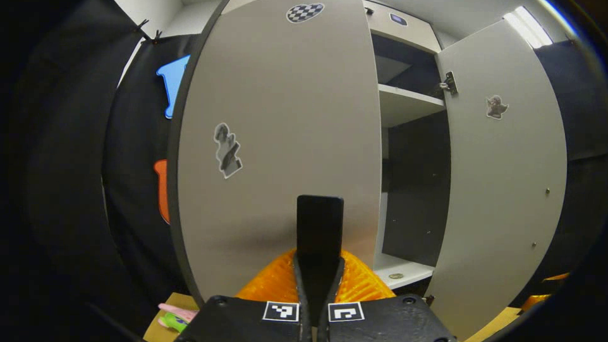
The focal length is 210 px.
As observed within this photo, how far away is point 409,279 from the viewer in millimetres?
351

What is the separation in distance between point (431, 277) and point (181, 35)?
1.395 metres

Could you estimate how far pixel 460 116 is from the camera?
0.296 metres

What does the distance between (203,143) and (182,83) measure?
0.354ft

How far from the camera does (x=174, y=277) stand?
0.610 metres

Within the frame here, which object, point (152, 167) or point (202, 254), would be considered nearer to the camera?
point (202, 254)

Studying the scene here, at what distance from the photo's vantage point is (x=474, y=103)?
0.253 metres

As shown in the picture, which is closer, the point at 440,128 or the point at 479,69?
the point at 479,69

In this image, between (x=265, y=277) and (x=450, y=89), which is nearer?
(x=265, y=277)

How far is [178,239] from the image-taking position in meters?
0.222

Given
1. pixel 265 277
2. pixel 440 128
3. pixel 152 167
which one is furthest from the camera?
pixel 152 167

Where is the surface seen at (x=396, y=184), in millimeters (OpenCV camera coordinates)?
(278, 51, 564)

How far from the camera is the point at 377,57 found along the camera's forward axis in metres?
0.403

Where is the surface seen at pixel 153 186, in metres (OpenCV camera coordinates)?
(-0.562, 0.074, 0.600)

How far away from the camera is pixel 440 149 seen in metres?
0.371

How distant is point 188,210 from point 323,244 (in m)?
0.188

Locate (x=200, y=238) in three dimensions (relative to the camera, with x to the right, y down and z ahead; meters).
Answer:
(-0.135, 0.100, 0.224)

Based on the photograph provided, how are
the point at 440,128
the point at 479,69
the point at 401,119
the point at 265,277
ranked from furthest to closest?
the point at 401,119 > the point at 440,128 > the point at 479,69 > the point at 265,277

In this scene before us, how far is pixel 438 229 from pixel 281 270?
0.418 meters

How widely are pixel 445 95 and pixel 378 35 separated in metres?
0.204

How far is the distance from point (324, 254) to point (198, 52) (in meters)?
0.316

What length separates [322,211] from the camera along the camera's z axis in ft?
0.416

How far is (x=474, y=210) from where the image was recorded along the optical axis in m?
0.267
